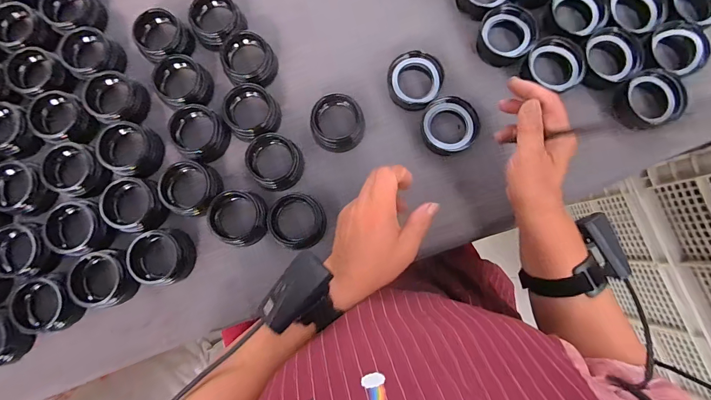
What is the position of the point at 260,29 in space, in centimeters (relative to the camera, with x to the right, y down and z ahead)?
(-12.7, -22.7, 46.6)

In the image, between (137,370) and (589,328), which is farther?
(137,370)

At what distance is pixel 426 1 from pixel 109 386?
100.2 cm

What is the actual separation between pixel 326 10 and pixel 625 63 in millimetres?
391

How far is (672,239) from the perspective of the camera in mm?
694

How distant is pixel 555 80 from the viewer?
45.6 centimetres

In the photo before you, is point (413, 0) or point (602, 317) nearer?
point (602, 317)

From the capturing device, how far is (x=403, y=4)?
1.554 feet

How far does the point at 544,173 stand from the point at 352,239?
19.1 centimetres

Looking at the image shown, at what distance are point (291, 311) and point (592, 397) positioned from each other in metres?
0.224

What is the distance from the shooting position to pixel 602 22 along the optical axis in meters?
0.433

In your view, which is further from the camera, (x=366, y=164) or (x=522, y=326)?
(x=366, y=164)

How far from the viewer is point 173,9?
1.493ft

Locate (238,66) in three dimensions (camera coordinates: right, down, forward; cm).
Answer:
(-15.3, -17.4, 45.8)

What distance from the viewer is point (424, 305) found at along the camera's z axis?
1.089 feet

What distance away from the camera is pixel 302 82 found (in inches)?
18.01

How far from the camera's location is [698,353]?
72.0 cm

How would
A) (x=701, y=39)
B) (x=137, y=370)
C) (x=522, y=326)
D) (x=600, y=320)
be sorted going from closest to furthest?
(x=522, y=326) < (x=600, y=320) < (x=701, y=39) < (x=137, y=370)

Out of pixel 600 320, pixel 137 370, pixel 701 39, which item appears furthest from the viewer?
pixel 137 370

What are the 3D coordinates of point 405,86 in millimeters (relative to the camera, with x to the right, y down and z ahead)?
(65, -148, 458)

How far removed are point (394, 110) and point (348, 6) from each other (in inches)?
6.26

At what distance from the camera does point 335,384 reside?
0.806 feet

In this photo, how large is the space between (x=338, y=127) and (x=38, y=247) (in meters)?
0.378
